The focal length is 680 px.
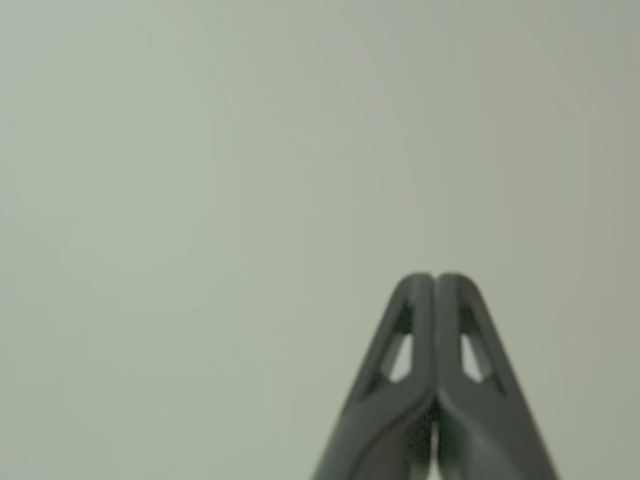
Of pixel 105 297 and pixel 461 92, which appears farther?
pixel 105 297

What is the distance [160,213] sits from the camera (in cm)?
80.4

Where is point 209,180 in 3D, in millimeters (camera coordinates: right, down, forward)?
(-119, -65, 777)

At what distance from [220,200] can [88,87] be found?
17.3 cm

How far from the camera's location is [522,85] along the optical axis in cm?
67.2

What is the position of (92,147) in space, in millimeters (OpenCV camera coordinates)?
(-240, -98, 779)

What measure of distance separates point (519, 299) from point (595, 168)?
0.183 m

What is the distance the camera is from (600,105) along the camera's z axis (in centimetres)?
66.5

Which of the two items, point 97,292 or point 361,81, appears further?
point 97,292

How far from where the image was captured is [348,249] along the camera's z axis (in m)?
0.789

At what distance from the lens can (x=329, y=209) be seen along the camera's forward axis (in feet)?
2.525

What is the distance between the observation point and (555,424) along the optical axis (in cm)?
86.0

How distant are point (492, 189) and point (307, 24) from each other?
25.7 cm

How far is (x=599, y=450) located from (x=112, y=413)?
26.13 inches

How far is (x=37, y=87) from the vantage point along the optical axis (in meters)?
0.755

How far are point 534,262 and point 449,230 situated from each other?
0.108m

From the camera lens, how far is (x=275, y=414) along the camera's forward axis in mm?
917

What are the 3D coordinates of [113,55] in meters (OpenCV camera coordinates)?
(-0.205, -0.185, 0.727)

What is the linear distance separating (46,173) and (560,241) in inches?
22.75

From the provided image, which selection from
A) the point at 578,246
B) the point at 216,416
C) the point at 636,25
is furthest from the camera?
the point at 216,416

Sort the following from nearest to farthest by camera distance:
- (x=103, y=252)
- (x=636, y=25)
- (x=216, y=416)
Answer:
(x=636, y=25)
(x=103, y=252)
(x=216, y=416)

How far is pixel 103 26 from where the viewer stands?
0.715 m
